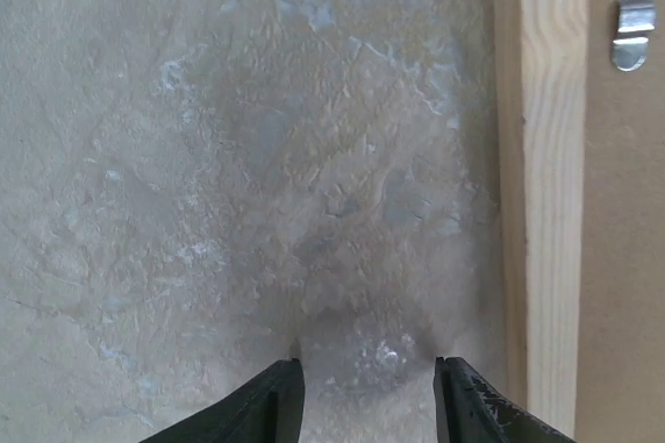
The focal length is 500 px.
Horizontal alignment with the metal turn clip requires moving which way, left or right?
right
The metal turn clip: how far in front of the fingers, along the direction the hand points, in cm? Roughly is fine.
about 4cm
